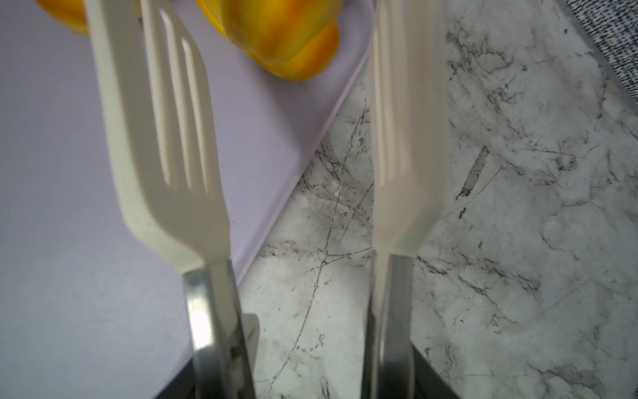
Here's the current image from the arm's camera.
Tell me the distance from the viewpoint to the point at x=310, y=24. A rough figure will do. Write numbers in words.

Four inches

what is distance of the point at x=478, y=388 to the camera
A rough figure will do. Write numbers in words.

Eight inches

Estimate the camera's range to the point at x=517, y=351. A rough figure will do. Write numbers in words.

Eight inches

what is distance of the point at x=464, y=190 to the camera
A rough figure will do. Write numbers in words.

Seven inches

please estimate depth for the point at x=330, y=21
A rough figure will do. Write numbers in words.

Five inches

Which lies at the greater depth: the point at x=544, y=292 or the point at x=76, y=180?

The point at x=544, y=292

Report the point-to-point distance between the point at x=310, y=24 and the point at x=544, y=292. A rough figure will do. Write numbers in words.

Eleven inches

